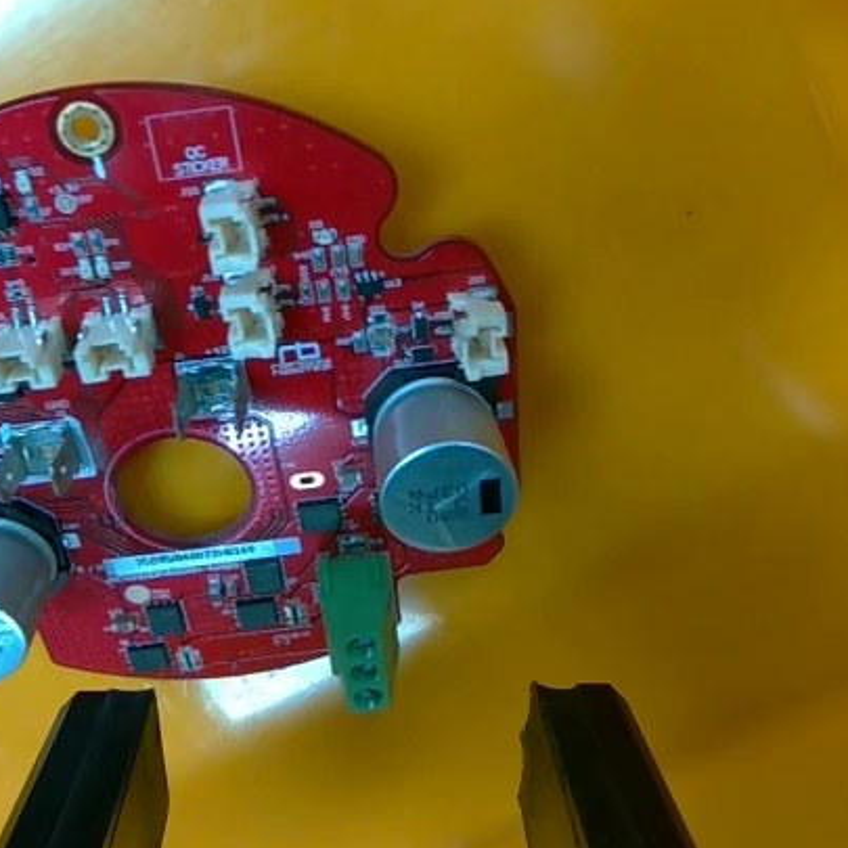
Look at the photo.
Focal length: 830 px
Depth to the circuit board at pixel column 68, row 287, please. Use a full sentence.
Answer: The estimated depth of the circuit board at pixel column 68, row 287 from the camera is 3.8in.
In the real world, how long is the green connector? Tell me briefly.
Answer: In real life, the green connector is about 0.8in long.
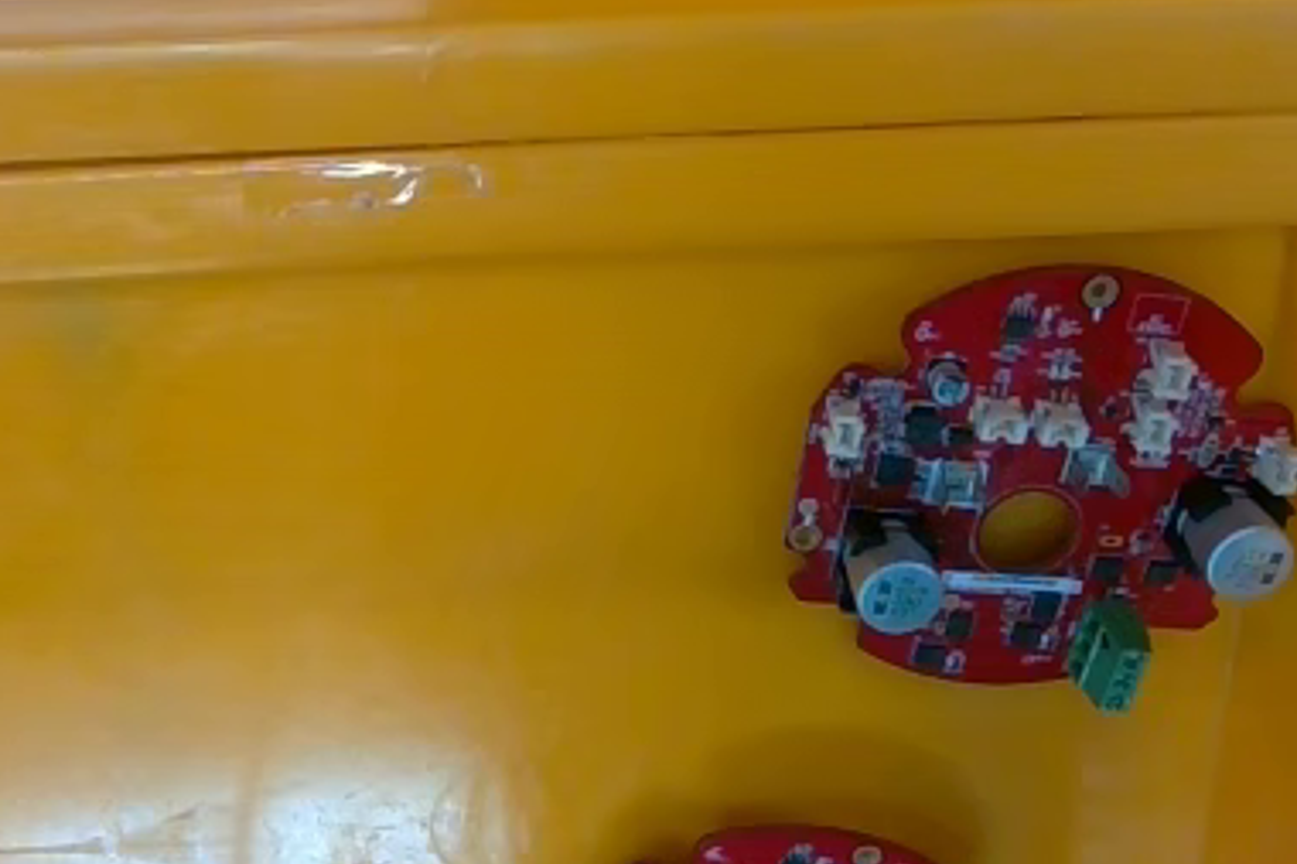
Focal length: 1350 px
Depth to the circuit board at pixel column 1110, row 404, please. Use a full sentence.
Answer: The estimated depth of the circuit board at pixel column 1110, row 404 from the camera is 9.5in.
